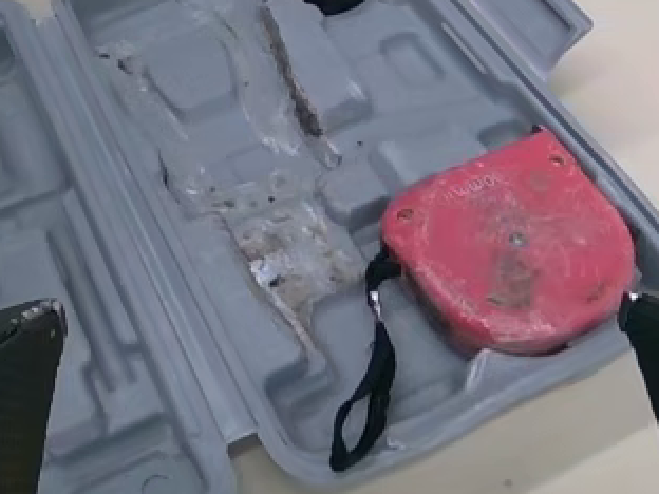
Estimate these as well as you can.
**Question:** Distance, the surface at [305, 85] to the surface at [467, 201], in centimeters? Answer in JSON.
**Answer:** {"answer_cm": 6.7}

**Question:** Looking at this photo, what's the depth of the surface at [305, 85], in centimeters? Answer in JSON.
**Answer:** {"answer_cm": 26.2}

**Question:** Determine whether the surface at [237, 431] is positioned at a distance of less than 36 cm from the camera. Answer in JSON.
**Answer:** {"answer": true}

